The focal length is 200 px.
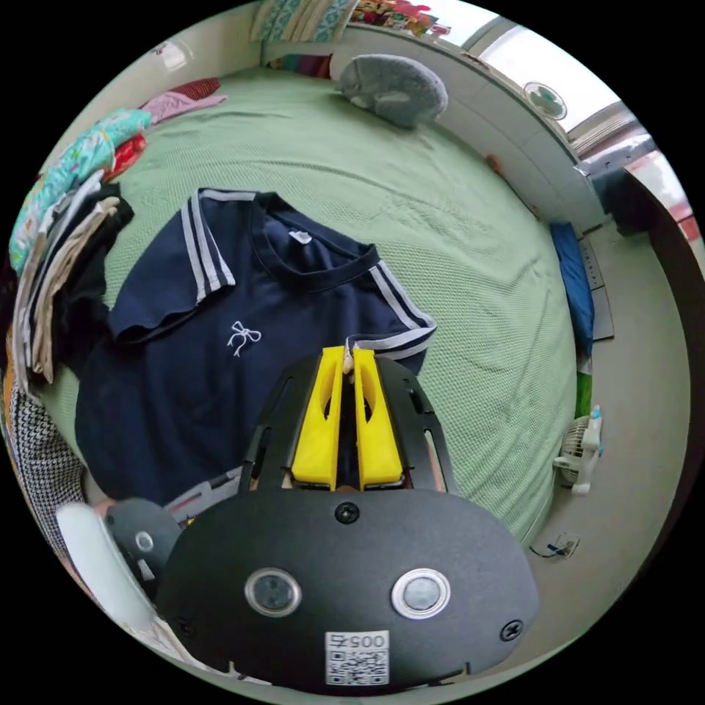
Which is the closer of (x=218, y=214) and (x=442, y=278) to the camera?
(x=218, y=214)

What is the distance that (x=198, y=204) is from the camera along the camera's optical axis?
21.6cm

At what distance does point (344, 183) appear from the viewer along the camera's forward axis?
0.34 meters

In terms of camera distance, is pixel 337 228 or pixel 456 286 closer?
pixel 337 228

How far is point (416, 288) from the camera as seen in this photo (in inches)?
13.36

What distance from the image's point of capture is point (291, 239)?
0.896ft

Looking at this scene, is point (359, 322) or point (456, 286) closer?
point (359, 322)

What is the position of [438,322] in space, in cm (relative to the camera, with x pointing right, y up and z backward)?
(14.9, 6.2, -34.0)

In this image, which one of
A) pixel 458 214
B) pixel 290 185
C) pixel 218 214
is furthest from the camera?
pixel 458 214

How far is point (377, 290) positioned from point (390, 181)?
0.35 meters

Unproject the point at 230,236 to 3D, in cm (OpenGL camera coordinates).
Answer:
(-18.8, 18.4, -24.6)

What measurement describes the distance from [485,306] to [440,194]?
0.36 m

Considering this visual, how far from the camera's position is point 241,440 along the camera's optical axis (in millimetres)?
239

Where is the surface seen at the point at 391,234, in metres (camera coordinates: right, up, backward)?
(0.068, 0.231, -0.340)

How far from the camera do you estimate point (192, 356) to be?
225 mm

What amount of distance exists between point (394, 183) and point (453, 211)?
18.2 centimetres

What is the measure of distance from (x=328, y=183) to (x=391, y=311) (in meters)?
0.31

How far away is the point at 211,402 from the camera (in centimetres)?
23.3

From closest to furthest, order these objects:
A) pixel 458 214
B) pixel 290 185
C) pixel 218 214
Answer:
pixel 218 214 → pixel 290 185 → pixel 458 214

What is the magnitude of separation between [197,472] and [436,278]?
0.51m

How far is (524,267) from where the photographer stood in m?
0.51

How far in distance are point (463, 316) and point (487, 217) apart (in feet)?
1.55

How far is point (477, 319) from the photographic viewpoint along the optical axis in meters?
0.37
